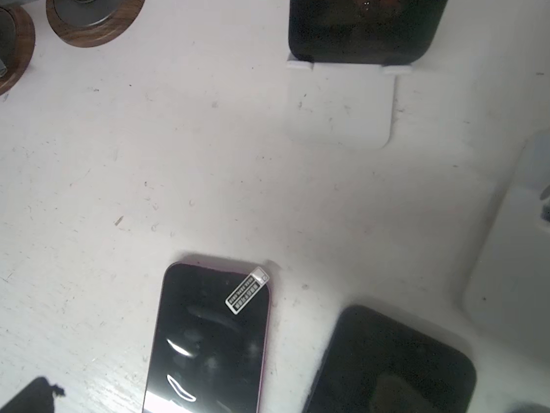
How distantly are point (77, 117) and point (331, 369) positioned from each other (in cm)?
25.0

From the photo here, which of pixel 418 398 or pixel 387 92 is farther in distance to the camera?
pixel 387 92

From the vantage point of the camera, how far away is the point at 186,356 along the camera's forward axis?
0.660 ft

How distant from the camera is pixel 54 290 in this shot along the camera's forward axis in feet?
0.72

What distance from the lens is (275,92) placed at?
23.9 cm

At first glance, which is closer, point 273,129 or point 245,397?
point 245,397

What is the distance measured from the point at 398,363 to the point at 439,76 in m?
0.17

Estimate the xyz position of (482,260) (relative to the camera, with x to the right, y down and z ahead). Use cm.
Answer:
(11.3, 2.8, 20.9)

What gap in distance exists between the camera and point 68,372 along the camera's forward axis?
20.9 centimetres

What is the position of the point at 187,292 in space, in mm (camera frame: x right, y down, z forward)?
(-58, 51, 207)

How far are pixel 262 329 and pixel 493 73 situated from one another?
207 mm

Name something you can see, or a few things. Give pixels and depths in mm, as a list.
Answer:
- flat phone (207, 324): 203 mm

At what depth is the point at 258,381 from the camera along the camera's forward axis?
0.647ft

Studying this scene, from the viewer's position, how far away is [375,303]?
0.693 feet

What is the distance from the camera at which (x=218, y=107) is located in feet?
0.79

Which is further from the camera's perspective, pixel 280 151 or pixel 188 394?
pixel 280 151

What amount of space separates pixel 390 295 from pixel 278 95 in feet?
0.47

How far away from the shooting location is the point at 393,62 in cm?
19.1
